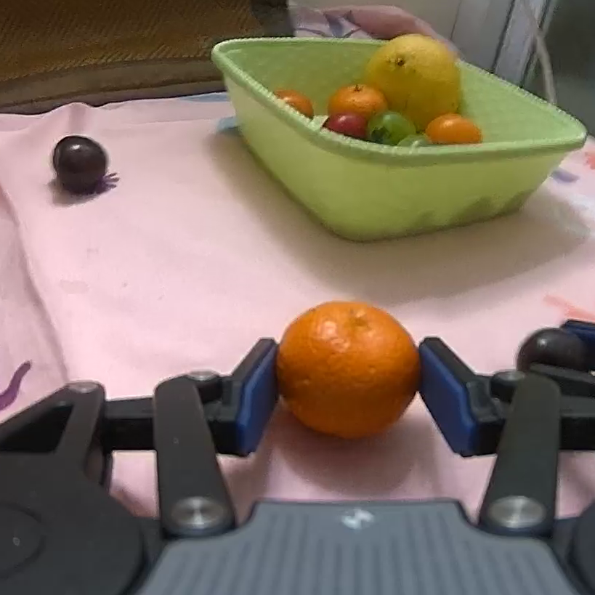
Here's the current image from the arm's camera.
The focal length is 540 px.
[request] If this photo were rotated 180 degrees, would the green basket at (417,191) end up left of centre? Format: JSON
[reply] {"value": "yes"}
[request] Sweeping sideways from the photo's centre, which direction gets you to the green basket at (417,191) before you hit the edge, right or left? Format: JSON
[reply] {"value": "right"}
